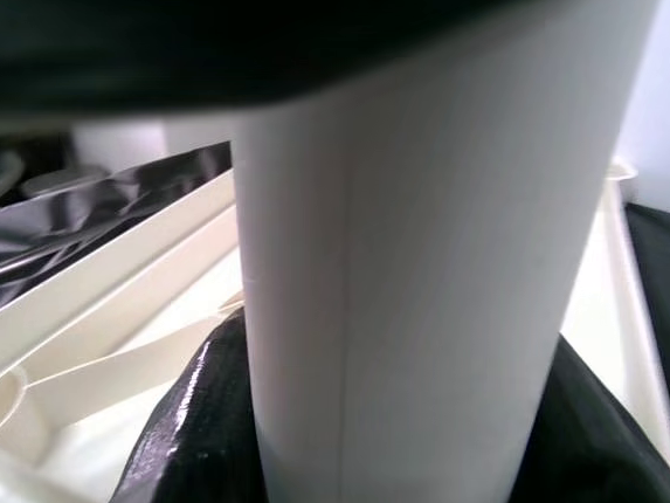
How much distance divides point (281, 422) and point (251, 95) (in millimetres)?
38

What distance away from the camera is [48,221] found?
41.1cm

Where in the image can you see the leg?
(414,275)

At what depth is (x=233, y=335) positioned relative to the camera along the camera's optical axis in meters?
0.068

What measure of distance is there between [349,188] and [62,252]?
14.78 inches

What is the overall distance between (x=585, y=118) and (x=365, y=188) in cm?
2.4

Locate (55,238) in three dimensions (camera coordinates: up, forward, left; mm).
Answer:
(11, 386, 235)

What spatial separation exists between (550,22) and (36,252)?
1.324 feet

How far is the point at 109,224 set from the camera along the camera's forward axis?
1.360 feet

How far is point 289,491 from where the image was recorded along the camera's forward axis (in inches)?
2.35

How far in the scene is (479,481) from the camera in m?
0.057

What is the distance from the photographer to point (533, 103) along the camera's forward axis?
0.047m

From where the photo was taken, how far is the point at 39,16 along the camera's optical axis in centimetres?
4.3

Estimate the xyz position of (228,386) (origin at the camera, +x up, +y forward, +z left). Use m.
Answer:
(-0.017, 0.060, 0.014)

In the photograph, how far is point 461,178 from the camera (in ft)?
0.160
